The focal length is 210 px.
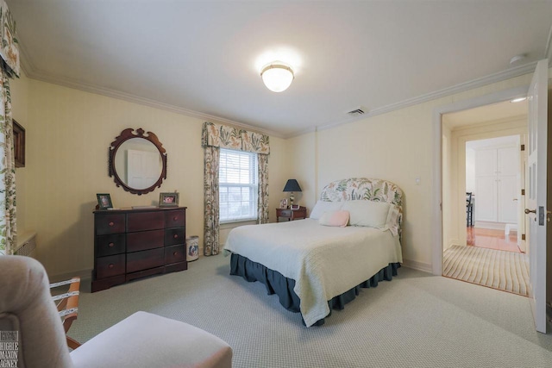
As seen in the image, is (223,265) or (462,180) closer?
(223,265)

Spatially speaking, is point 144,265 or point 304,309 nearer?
point 304,309

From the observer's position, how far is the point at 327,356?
1.46 meters

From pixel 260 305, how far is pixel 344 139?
311 centimetres

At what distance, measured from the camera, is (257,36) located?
6.00 feet

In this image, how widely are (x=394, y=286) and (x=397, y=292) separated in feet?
0.55

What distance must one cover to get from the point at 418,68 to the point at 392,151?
1297 millimetres

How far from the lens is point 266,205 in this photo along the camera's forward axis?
14.7ft

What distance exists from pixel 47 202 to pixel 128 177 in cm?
84

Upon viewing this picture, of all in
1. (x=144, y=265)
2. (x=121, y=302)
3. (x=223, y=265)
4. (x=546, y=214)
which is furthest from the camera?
(x=223, y=265)

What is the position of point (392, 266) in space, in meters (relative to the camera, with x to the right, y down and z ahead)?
(1.58, 1.12, 2.85)

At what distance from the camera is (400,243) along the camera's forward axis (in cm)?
316

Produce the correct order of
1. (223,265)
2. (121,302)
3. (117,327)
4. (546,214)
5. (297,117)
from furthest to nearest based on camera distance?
(297,117) > (223,265) > (121,302) > (546,214) > (117,327)

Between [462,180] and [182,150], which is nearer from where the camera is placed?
[182,150]

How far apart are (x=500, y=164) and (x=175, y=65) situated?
8.05 meters

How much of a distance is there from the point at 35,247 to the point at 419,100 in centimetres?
511

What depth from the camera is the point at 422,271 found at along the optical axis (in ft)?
9.59

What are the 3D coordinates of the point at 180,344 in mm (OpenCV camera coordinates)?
(-408, 687, 900)

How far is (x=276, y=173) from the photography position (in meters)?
4.86

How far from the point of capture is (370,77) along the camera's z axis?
2.48m

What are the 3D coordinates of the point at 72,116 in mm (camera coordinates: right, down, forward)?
(-2536, -837, 2613)

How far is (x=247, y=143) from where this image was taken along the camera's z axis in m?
4.23

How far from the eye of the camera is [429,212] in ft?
9.58
